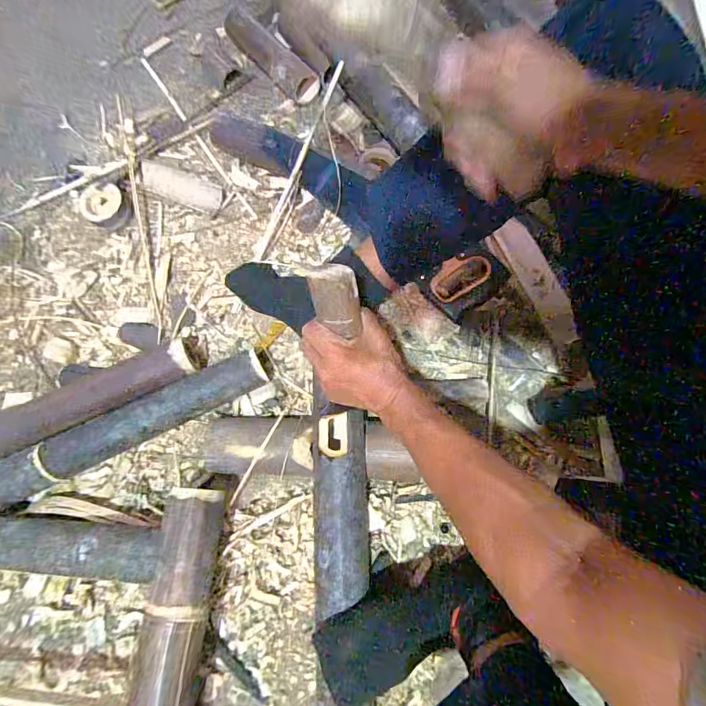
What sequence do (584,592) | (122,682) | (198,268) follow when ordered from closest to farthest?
(584,592) < (122,682) < (198,268)

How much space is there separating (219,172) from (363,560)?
0.662 meters

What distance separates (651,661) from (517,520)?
109 mm

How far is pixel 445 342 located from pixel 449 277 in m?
0.100

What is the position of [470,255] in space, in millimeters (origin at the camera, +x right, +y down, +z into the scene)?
(178, -147, 630)

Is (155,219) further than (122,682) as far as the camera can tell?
Yes

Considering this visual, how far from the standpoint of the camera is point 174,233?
0.717 meters

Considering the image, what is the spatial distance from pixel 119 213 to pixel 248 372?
38.9cm

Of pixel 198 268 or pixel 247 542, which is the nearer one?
pixel 247 542

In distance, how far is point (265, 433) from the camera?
1.831 feet

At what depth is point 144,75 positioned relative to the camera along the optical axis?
80.1cm

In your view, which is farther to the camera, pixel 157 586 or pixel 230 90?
pixel 230 90

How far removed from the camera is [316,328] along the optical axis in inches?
17.53

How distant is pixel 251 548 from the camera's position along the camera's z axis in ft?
1.838

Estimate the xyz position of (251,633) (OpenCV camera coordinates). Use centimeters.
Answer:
(-13.0, 36.3, 53.8)

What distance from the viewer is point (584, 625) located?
0.236 m

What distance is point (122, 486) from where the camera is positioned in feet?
1.895

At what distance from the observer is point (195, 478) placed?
0.588m

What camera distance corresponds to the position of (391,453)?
0.606 m

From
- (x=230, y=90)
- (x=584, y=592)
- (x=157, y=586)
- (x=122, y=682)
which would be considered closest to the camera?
(x=584, y=592)

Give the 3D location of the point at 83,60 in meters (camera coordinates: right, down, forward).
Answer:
(-0.514, -0.558, 0.794)

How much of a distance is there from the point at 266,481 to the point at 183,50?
831 millimetres

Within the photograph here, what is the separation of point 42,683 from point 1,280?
585mm
